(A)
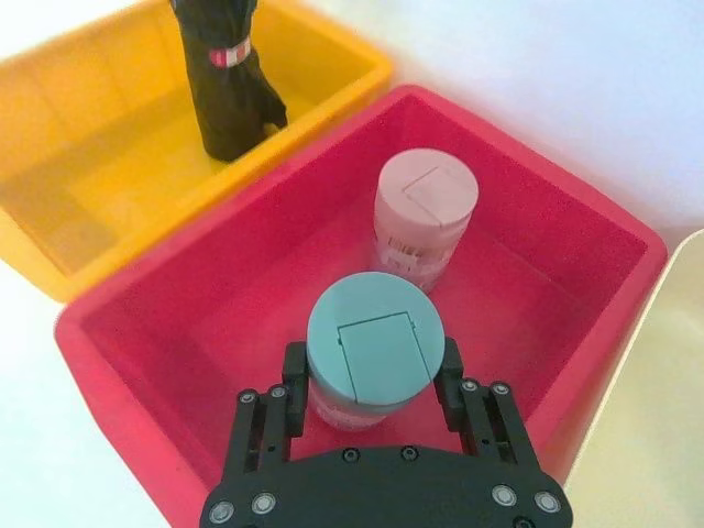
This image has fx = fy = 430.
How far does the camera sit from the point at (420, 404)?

That's 0.234m.

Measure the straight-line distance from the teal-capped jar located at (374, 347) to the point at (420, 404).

roughly 0.102m

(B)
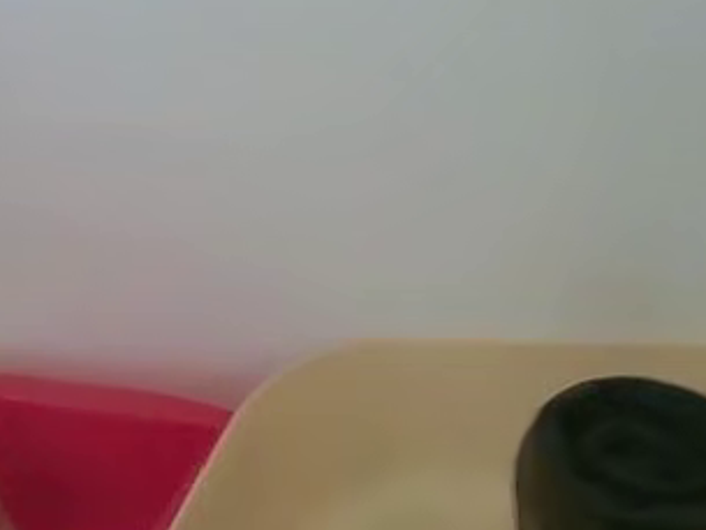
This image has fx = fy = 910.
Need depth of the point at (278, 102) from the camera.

The camera is 0.309m from the point at (278, 102).

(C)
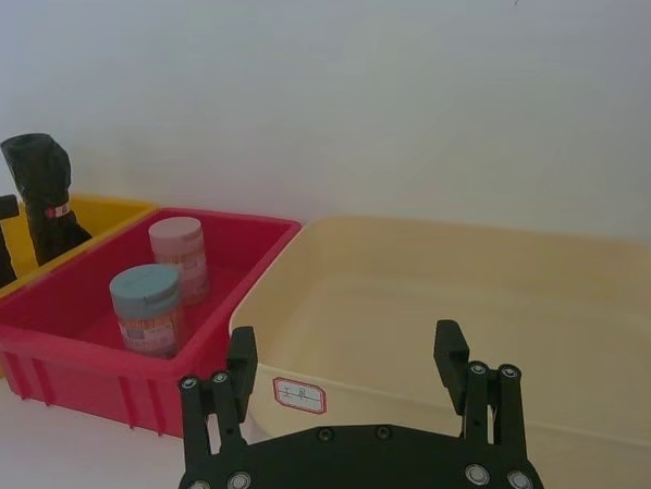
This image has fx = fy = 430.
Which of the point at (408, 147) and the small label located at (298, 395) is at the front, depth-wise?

The nearer one is the small label located at (298, 395).

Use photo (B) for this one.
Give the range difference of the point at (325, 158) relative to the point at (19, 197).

About -0.056m.

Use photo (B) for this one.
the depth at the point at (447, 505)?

I'd estimate 0.372m.

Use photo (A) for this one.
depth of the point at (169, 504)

Around 0.145m.

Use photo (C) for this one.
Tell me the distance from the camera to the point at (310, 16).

Estimated at 0.390m.

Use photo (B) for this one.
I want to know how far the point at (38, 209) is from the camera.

It's 0.374m away.

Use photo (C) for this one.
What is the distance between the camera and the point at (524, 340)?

Estimated at 0.385m.

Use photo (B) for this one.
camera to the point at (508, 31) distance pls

About 0.270m from the camera.

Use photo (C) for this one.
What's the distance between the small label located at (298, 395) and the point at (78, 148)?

It's about 0.464m.

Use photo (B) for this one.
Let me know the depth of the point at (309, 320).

0.369m, roughly.

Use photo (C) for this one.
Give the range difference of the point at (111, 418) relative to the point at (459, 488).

0.211m more distance.

